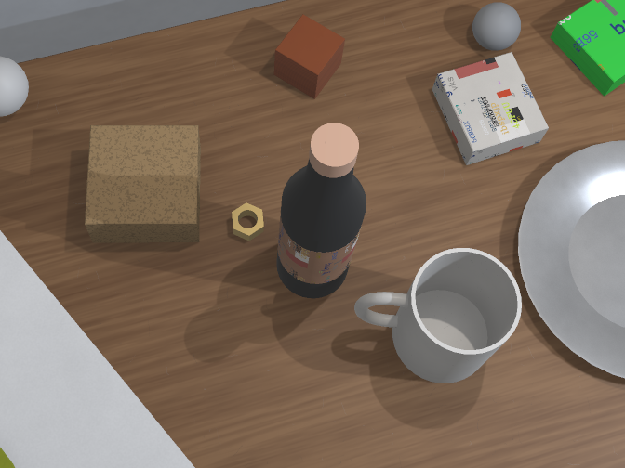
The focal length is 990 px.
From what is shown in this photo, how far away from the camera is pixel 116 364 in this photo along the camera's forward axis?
2.578 feet

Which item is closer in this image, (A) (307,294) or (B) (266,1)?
(A) (307,294)

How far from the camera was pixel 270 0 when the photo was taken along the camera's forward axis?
1.30m

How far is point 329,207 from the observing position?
2.161 feet

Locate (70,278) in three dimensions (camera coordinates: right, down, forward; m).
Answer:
(-0.199, 0.036, 0.808)

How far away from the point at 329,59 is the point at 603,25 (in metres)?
0.25

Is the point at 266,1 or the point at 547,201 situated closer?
the point at 547,201

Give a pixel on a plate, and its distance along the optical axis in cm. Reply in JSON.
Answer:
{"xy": [624, 259], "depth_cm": 83.9}

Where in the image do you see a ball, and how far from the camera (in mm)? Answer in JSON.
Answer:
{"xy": [497, 26], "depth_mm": 871}

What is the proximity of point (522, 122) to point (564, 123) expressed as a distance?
2.26 inches

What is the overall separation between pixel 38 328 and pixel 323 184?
293 millimetres

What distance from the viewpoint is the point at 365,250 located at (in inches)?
32.77

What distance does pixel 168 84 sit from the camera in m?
0.88

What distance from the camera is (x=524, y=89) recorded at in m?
0.86

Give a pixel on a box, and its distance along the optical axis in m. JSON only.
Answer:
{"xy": [612, 41], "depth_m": 0.886}

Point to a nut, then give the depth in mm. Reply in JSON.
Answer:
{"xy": [247, 212], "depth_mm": 829}

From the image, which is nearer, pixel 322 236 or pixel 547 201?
pixel 322 236

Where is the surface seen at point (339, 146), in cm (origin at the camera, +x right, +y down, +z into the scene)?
(1.7, -5.4, 60.9)

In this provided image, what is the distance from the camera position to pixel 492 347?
70.6 cm

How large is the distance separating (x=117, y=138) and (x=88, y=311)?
0.14 m

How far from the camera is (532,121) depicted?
851 millimetres
